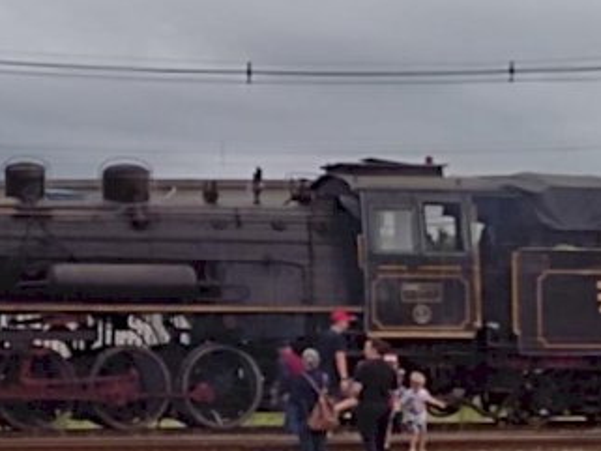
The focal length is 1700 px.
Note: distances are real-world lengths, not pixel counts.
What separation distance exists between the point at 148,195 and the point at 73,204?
1.15 metres

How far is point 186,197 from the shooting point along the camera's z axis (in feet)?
76.0

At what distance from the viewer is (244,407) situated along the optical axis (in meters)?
21.0

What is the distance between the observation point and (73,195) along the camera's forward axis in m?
22.5

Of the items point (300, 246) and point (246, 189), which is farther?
point (246, 189)

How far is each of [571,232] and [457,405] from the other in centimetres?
284

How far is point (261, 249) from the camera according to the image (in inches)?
860

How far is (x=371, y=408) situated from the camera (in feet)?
48.0

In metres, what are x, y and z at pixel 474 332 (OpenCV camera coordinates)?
(2.22, 1.37, 22.10)

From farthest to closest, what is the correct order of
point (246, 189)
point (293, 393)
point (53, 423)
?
point (246, 189), point (53, 423), point (293, 393)

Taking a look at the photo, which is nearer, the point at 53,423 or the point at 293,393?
the point at 293,393

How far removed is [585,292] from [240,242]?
179 inches

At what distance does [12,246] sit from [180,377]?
102 inches

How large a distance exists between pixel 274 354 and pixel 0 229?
3831mm

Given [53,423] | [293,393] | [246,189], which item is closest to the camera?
[293,393]

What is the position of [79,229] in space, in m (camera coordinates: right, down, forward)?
(-2.74, 0.05, 21.03)

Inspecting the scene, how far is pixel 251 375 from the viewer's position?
69.2 feet

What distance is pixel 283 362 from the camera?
50.3 ft

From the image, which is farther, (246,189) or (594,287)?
(246,189)

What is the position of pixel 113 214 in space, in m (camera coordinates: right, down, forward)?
(-2.36, -0.14, 21.39)

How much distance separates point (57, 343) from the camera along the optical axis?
20.2 m

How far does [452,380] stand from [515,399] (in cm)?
88

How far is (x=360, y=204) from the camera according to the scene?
72.3ft
